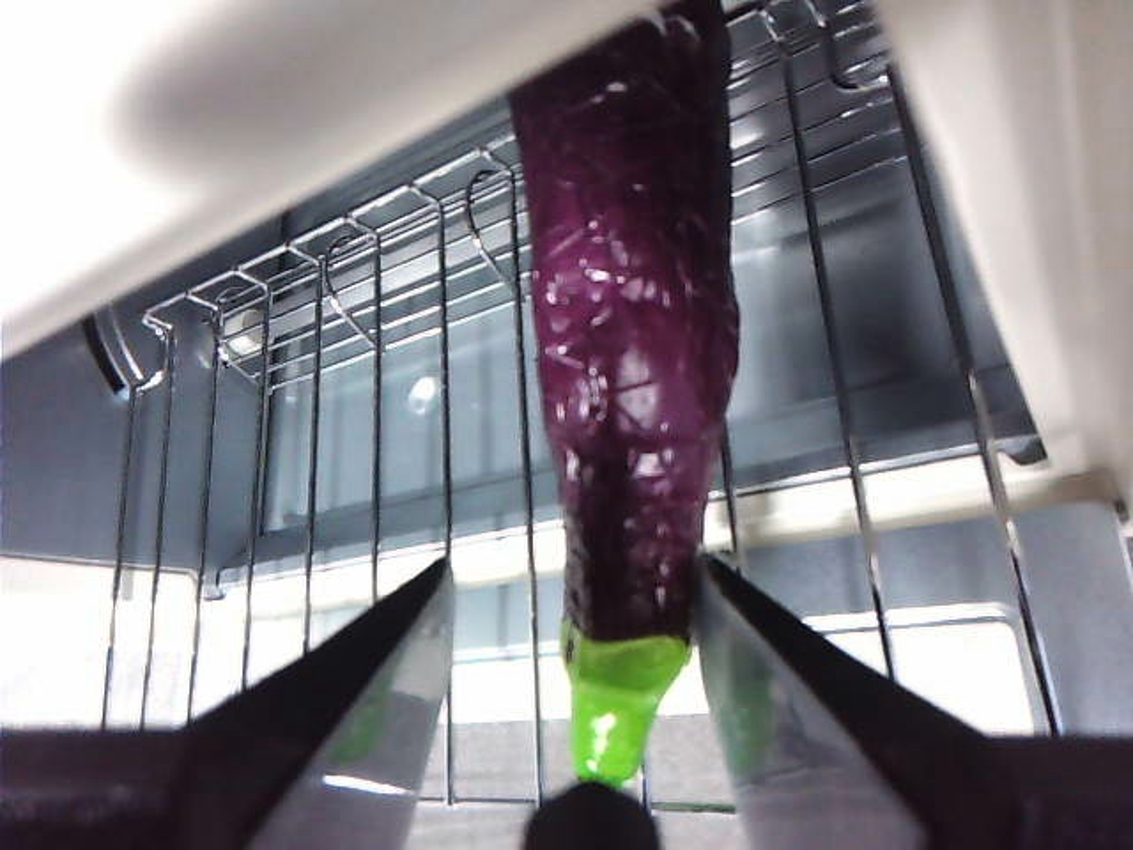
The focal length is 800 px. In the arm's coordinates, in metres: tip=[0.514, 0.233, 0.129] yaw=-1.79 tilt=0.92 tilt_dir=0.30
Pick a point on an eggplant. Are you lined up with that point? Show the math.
Eggplant: at (636, 372)
Where the gripper would land, going straight down: (580, 576)
Offset right in the image ≈ 0.026 m
Offset up in the image ≈ 0.019 m
Image right, in the arm's axes = (cos(yaw), sin(yaw)) = (cos(-1.79), sin(-1.79)) = (-0.217, -0.976)
Image up, in the arm's axes = (-sin(yaw), cos(yaw)) = (0.976, -0.217)
Move = offset right × image right + offset up × image up = 0.026 × (-0.217, -0.976) + 0.019 × (0.976, -0.217) = (0.013, -0.029) m
New position = tip + move = (0.514, 0.233) + (0.013, -0.029) = (0.527, 0.204) m
Length of the move = √(0.013² + (-0.029)²) = 0.032 m
Lined up (within 0.02 m)? 0.032 ≥ 0.02, so no
